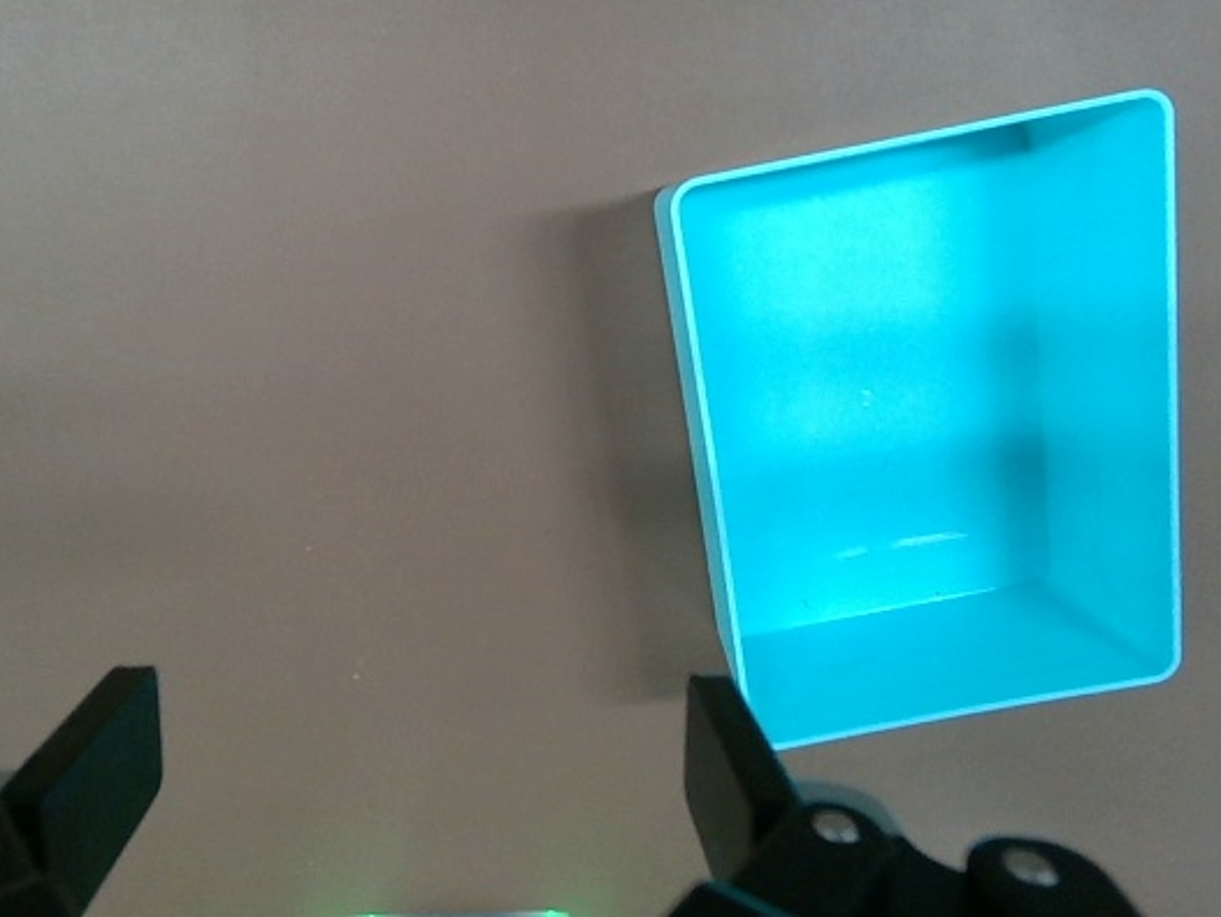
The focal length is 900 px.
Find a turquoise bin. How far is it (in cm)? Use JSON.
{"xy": [927, 323], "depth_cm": 54.7}
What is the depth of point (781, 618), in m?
0.594
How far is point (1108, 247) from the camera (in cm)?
48.5
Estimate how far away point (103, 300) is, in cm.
53.6
